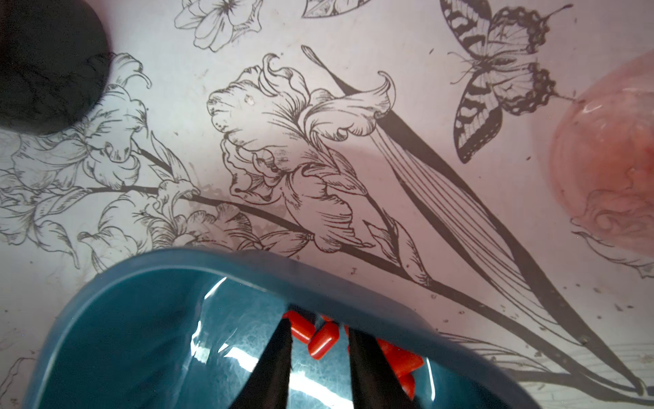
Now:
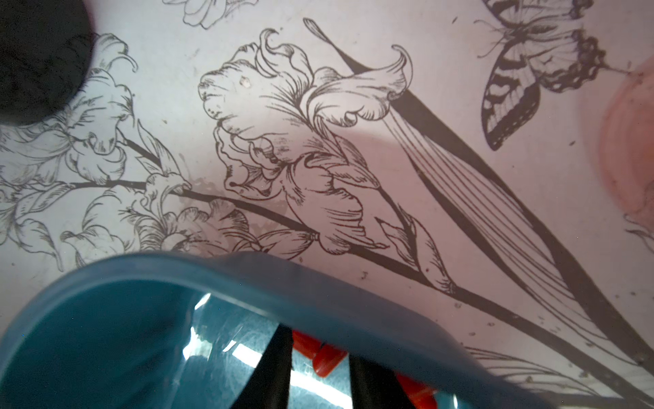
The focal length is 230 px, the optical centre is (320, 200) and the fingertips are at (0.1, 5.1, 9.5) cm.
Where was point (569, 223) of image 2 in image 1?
[526, 226]
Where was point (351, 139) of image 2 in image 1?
[342, 152]
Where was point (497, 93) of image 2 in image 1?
[467, 114]
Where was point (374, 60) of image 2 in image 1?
[362, 84]
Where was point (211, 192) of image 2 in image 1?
[218, 197]
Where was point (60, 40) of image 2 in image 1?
[80, 58]
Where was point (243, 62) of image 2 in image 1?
[248, 82]
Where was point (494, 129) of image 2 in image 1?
[464, 145]
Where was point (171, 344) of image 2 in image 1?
[182, 332]
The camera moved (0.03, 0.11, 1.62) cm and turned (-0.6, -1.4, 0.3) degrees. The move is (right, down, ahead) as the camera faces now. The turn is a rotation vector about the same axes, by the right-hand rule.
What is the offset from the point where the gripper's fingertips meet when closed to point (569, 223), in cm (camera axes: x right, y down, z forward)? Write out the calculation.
Same point in image 1: (526, 226)
Lens distortion: small
With the camera's turn undone = (526, 226) rotated by (0.6, 1.4, -0.3) degrees = (536, 223)
Shift in x = 536 - 569 = -33 px
Pixels from centre = 536 - 320 = 216 px
Depth = (focal length * move right - pixels from centre * move ahead) / shift = (230 * 0.03 - 216 * 1.62) / (-33) = (6.9 - 349.92) / (-33) = -343.02 / (-33) = 10.4 cm
Right of the camera = (x - centre x) * depth / focal length = (569 - 320) * 10.4 / 230 = 11.3 cm
Down from the camera = (y - centre y) * depth / focal length = (223 - 200) * 10.4 / 230 = 1.0 cm
Offset = (right, down, depth) - fingertips = (11.3, 1.0, 10.4) - (0.1, 5.1, 9.5) = (11.2, -4.1, 0.9) cm
Would the fingertips close on that exact spot? no
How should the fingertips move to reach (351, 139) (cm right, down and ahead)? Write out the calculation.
Same point in image 1: (342, 152)
Lens distortion: small
With the camera's turn undone = (342, 152) rotated by (0.6, 1.4, -0.3) degrees = (347, 149)
Shift in y = 149 - 139 = 10 px
Pixels from centre = 149 - 200 = -51 px
Depth = (focal length * move down - pixels from centre * move ahead) / shift = (230 * 0.11 - (-51) * 1.62) / 10 = (25.3 - (-82.62)) / 10 = 107.92 / 10 = 10.8 cm
Right of the camera: about 1.4 cm
Down from the camera: about -2.7 cm
Offset = (right, down, depth) - fingertips = (1.4, -2.7, 10.8) - (0.1, 5.1, 9.5) = (1.3, -7.8, 1.3) cm
Would the fingertips close on that exact spot? no
